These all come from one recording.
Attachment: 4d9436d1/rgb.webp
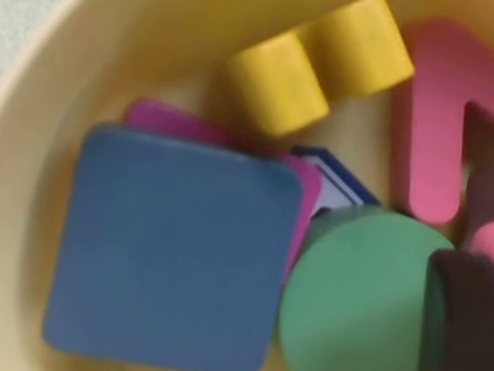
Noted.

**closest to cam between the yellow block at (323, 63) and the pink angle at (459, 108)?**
yellow block

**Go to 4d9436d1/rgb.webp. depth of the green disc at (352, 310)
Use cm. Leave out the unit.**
14.6

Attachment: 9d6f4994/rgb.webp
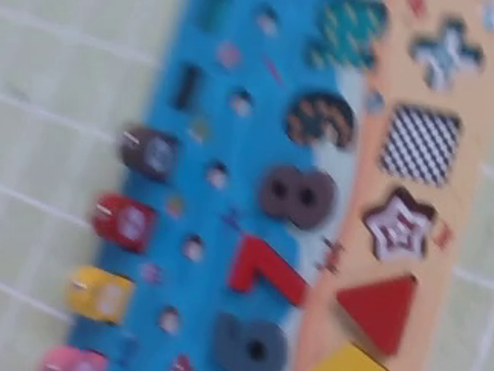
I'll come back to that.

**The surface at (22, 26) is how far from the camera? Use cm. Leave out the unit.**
57.3

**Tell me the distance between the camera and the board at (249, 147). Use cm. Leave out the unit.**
47.4

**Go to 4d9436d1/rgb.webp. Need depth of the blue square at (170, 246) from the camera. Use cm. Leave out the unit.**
13.0

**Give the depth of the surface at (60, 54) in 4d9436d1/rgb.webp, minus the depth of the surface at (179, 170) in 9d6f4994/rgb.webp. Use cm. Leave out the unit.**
-37.9

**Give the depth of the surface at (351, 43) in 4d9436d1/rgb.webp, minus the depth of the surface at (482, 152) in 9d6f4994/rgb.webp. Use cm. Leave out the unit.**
-30.4

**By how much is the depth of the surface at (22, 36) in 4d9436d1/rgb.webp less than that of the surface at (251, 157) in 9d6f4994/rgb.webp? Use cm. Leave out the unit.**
32.4

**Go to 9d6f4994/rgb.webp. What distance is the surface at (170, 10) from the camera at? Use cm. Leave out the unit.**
52.6

